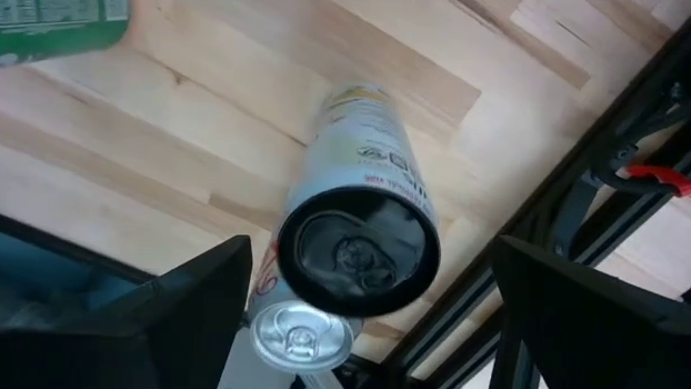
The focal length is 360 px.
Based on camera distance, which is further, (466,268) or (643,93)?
(466,268)

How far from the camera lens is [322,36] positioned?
0.754ft

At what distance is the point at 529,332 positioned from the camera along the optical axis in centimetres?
9.1

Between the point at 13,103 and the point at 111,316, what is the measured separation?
292 millimetres

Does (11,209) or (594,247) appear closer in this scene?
(594,247)

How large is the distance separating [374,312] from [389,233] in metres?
0.030

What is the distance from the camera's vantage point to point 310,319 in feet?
0.619

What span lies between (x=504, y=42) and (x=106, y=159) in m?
0.298

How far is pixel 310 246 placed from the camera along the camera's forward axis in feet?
0.398

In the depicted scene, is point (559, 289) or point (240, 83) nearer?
point (559, 289)

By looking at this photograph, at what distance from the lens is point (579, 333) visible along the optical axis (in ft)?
0.243

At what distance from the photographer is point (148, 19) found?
0.748 feet

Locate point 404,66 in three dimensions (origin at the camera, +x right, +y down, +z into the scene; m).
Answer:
(0.039, -0.084, 0.236)

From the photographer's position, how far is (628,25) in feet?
0.715

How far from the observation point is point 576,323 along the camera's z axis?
7.5 cm

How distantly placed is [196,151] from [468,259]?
239mm

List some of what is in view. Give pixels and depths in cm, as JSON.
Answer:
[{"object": "pale can", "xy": [349, 161], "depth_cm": 12.3}]

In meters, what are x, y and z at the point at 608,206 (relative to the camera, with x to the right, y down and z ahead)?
(0.197, 0.009, 0.268)
